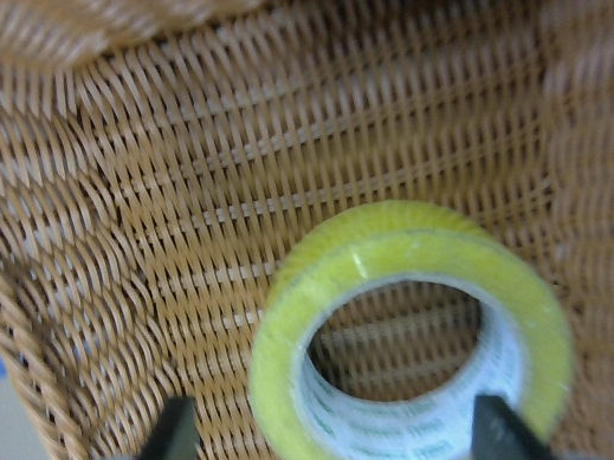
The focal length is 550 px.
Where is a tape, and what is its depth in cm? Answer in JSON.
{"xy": [377, 454], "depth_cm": 21.7}
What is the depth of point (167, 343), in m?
0.25
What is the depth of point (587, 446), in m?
0.25
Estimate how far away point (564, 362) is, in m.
0.19
